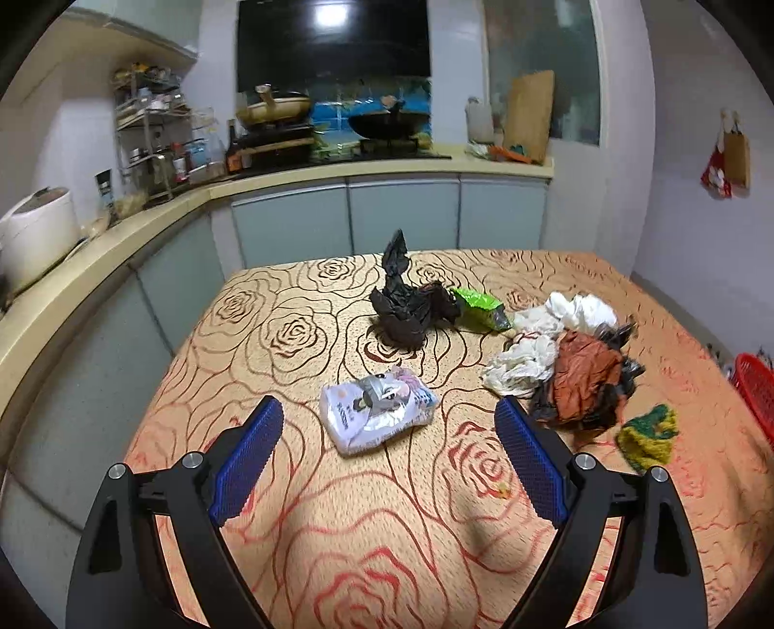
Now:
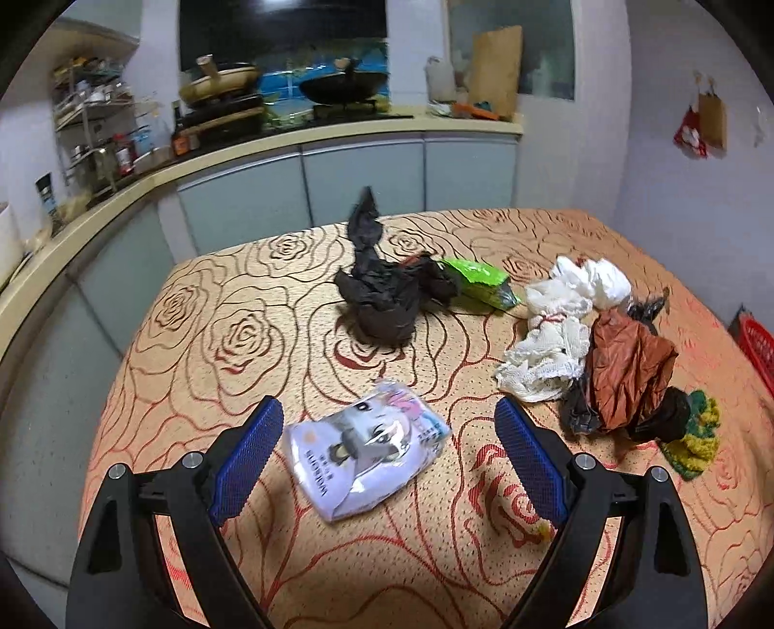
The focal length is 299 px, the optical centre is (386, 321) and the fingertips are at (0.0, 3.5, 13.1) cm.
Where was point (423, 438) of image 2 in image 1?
[418, 400]
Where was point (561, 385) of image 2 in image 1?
[531, 386]
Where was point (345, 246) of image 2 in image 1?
[380, 272]
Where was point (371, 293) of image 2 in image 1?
[395, 307]
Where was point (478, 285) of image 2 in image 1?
[477, 309]
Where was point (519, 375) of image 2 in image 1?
[498, 374]
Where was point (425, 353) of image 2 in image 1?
[432, 356]
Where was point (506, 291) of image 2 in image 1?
[502, 317]
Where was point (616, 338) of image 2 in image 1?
[578, 352]
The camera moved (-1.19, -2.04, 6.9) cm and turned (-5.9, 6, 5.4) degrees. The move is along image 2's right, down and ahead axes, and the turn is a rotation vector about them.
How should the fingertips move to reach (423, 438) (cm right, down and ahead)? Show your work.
Match in image 1: (418, 400)
Lens distortion: small
Without the rotation = (418, 400) rotated by (5.9, -6, -5.4) degrees = (392, 366)
Shift in y = 366 − 438 = -72 px
Pixels from centre = 366 − 321 = 45 px
Depth = (focal length × move down − pixels from centre × move ahead) ÷ shift = (299 × (-2.04) − 45 × 6.9) ÷ (-72) = (-609.96 − 310.5) ÷ (-72) = -920.46 ÷ (-72) = 12.8 cm
Right of the camera ≈ 1.7 cm
Down from the camera ≈ 5.3 cm
From the fingertips = (right, down, depth) − fingertips = (1.7, 5.3, 12.8) − (0.0, 3.5, 13.1) = (1.7, 1.8, -0.3) cm
If I closed now, would that point be between the fingertips? maybe
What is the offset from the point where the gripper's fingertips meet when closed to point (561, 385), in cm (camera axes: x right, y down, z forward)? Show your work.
Match in image 1: (531, 386)
Lens distortion: too large to triangulate
Estimated depth ≈ 15.6 cm
Right of the camera ≈ 10.6 cm
Down from the camera ≈ 3.9 cm
From the fingertips = (right, down, depth) − fingertips = (10.6, 3.9, 15.6) − (0.0, 3.5, 13.1) = (10.6, 0.4, 2.5) cm
If I closed now, would that point be between the fingertips? no
